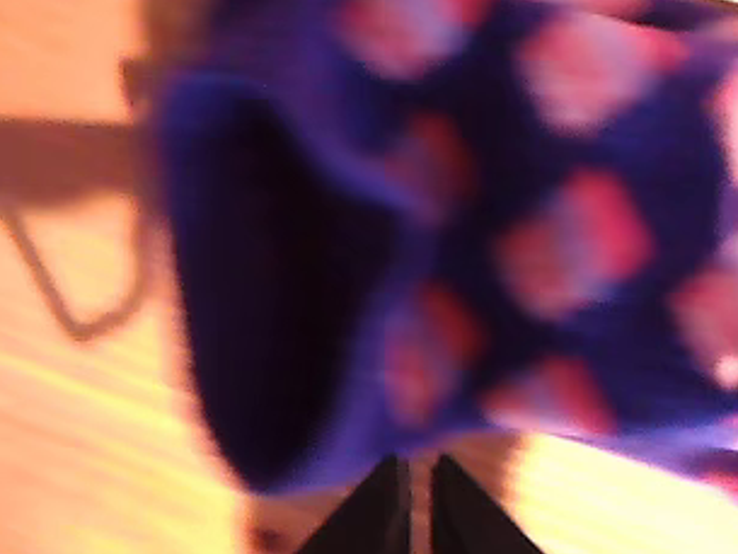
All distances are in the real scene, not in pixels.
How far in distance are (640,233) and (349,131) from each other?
0.141 ft

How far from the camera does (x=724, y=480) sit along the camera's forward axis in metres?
0.180

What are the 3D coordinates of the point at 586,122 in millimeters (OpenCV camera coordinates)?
(30, -21, 150)

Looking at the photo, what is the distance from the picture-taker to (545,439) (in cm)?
21.9

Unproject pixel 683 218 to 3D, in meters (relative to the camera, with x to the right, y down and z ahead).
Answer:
(0.044, -0.008, 0.152)

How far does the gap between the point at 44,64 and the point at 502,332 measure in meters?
0.102

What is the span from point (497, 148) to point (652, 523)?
0.103 m

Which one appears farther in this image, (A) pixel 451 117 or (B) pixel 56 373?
(B) pixel 56 373

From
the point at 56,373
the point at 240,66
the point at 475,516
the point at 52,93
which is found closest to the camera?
the point at 475,516

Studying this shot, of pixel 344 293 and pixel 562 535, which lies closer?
pixel 344 293

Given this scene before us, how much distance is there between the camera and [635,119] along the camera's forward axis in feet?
0.490

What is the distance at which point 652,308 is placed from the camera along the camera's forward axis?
156 millimetres

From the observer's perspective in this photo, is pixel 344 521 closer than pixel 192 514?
Yes

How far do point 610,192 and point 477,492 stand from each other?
0.175 ft

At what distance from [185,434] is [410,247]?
0.096 meters

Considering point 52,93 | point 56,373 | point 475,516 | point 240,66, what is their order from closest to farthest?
1. point 475,516
2. point 240,66
3. point 52,93
4. point 56,373

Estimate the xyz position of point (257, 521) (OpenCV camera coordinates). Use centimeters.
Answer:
(-2.4, 5.3, 23.9)

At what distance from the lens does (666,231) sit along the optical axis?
0.152 metres

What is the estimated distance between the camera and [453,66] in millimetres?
152

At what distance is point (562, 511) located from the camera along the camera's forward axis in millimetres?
225

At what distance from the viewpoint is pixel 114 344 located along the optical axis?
22.8cm

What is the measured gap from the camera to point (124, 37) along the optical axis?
20.2 cm
